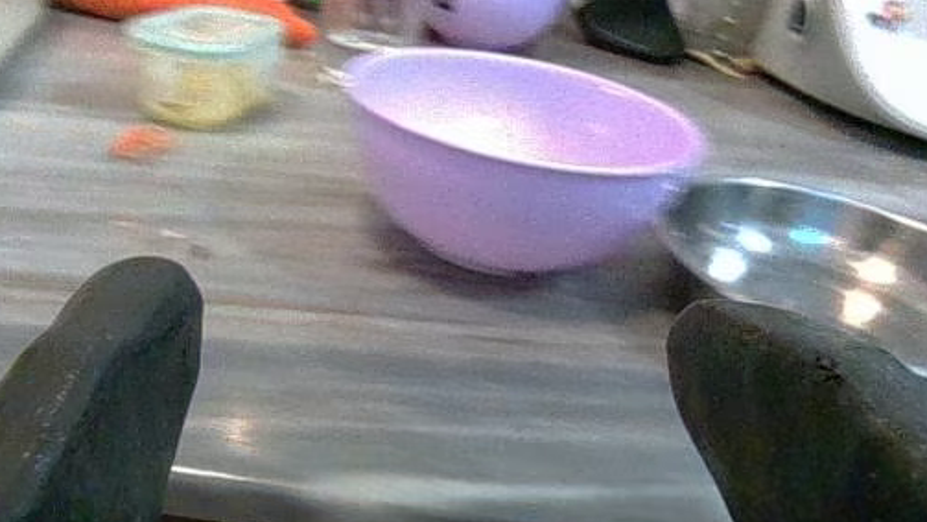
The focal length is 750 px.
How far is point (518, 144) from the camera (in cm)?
34.9
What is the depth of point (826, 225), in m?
0.335
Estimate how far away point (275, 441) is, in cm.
21.0
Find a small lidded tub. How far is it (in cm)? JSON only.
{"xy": [198, 63], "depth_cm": 36.9}
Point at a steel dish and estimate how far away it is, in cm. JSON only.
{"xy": [832, 257], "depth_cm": 32.9}
